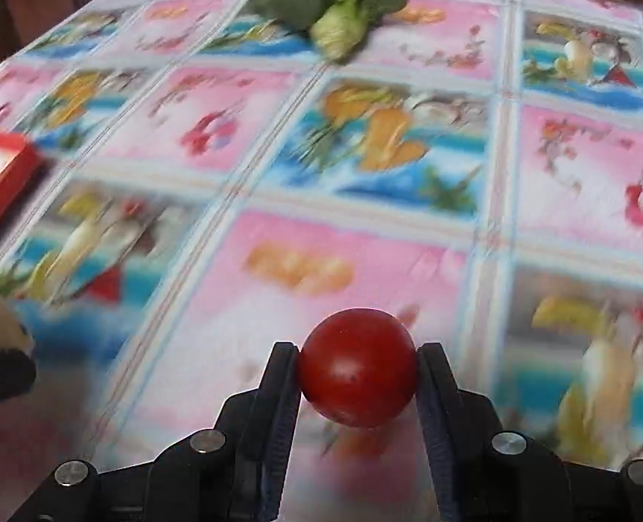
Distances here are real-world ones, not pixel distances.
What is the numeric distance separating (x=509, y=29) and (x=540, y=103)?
11.0 cm

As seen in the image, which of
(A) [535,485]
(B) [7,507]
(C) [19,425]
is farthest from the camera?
(C) [19,425]

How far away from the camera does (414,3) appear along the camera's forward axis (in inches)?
14.93

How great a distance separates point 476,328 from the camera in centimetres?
18.9

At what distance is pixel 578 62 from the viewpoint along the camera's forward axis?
1.039ft

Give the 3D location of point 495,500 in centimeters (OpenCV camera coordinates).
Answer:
(2.9, 4.2, 6.8)

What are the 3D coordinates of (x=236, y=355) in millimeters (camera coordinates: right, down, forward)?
(-37, 41, 193)

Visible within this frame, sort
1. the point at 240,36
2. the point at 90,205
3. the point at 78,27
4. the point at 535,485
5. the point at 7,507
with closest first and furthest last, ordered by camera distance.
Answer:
the point at 535,485
the point at 7,507
the point at 90,205
the point at 240,36
the point at 78,27

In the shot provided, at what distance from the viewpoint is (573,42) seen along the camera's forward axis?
32.5 cm

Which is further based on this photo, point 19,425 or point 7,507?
point 19,425

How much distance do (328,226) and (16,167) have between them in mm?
221

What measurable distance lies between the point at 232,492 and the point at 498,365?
0.138m

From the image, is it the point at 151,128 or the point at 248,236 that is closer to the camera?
the point at 248,236

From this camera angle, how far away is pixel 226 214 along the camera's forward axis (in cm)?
24.5

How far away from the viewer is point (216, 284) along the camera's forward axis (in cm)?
21.7

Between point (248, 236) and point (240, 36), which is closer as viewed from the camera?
point (248, 236)

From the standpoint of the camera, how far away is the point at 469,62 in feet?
1.065

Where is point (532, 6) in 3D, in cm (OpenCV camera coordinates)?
(19.7, -24.1, 35.1)

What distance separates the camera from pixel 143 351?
0.198m

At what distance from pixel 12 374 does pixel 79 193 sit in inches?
6.53

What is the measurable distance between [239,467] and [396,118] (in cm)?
25.6

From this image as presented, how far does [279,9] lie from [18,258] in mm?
288

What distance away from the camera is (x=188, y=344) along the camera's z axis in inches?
7.81
